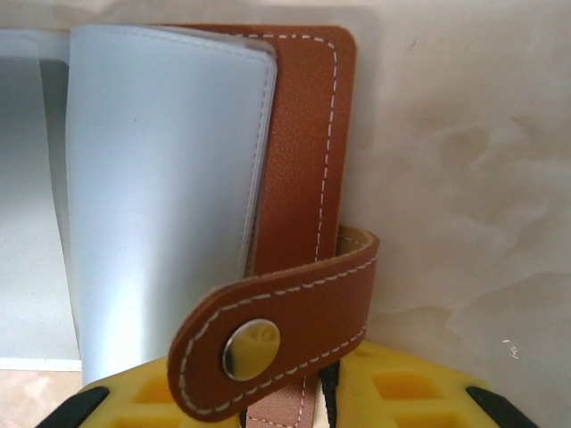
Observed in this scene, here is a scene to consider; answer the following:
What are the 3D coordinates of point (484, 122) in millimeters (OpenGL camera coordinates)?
(40, 19, -70)

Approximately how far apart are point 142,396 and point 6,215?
0.238ft

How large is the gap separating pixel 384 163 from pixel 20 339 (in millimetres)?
131

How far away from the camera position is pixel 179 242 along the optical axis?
0.075 m

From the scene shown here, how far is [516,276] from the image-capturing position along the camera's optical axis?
7.5cm

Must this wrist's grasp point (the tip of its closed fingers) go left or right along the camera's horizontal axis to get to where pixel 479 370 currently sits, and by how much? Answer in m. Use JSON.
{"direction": "right", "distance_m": 0.045}

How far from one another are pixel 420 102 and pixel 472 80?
0.034 feet

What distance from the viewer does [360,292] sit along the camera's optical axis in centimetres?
6.7

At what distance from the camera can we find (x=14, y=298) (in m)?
0.111

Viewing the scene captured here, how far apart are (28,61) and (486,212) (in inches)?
4.41

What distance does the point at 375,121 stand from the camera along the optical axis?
77mm

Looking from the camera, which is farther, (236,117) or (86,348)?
(86,348)

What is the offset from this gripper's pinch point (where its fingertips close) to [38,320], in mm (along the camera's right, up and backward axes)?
(-82, 2, -21)

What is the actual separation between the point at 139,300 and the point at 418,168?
0.069m

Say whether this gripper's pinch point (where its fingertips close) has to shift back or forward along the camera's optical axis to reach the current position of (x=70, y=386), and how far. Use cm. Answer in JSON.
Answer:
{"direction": "forward", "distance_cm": 3.2}

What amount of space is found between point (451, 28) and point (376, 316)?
0.065 metres

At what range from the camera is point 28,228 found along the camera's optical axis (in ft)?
0.328

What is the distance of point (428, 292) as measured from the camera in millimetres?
81

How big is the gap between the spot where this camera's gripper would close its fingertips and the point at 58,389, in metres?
0.095

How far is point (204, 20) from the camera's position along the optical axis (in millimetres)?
83

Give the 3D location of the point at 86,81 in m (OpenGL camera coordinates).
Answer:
(-0.041, 0.028, -0.072)

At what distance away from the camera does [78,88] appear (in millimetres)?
74

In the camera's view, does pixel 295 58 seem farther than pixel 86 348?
No

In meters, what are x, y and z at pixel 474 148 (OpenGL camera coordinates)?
(0.039, 0.014, -0.072)

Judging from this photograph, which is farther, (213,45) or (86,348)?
(86,348)
